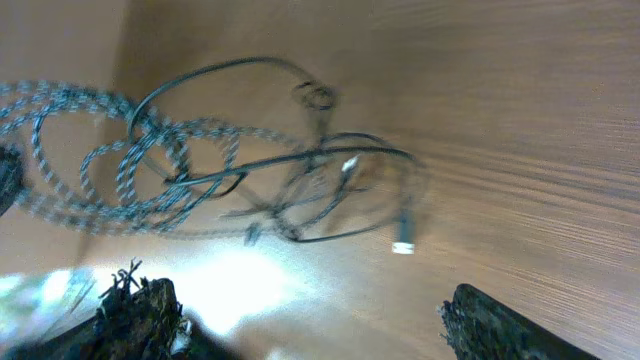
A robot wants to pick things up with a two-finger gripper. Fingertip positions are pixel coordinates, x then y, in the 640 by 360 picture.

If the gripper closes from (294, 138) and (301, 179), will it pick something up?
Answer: Yes

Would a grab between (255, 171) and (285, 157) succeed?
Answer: Yes

